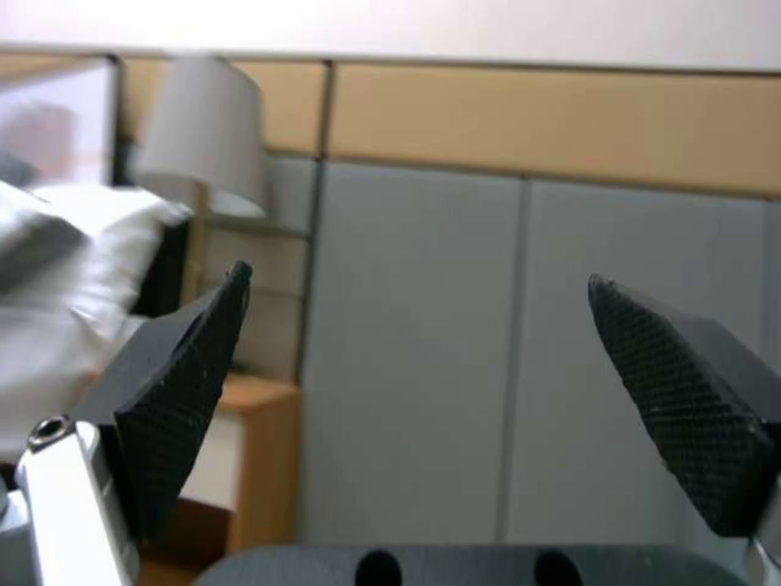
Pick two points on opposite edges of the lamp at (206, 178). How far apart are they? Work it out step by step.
True span: about 29.6 cm
Edge pixels: (137, 182), (262, 175)
Span in pixels = sqrt((262 - 137)^2 + (182 - 175)^2) = 125 px
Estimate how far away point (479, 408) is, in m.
0.972
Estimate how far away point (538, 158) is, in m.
0.972
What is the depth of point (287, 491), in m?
1.010
